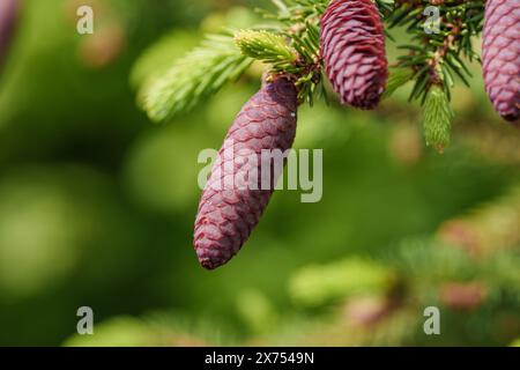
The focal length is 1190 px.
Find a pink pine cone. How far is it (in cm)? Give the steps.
Position in the image: (234, 199)
Edges: (203, 266), (284, 79)
Apparent size = sqrt((284 - 203)**2 + (266 - 79)**2) = 204 px
Real size ~ 5.9 cm
Distance = focal length * real size / apparent size = 1190 * 5.9 / 204 = 34.4 cm
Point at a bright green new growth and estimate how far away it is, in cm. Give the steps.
Position in the image: (195, 78)
Edges: (147, 111), (238, 49)
Apparent size = sqrt((238 - 147)**2 + (111 - 49)**2) = 110 px
Real size ~ 4.0 cm
Distance = focal length * real size / apparent size = 1190 * 4.0 / 110 = 43.3 cm
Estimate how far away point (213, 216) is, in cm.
33.6
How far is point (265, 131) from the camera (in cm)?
34.6
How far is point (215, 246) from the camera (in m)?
0.33
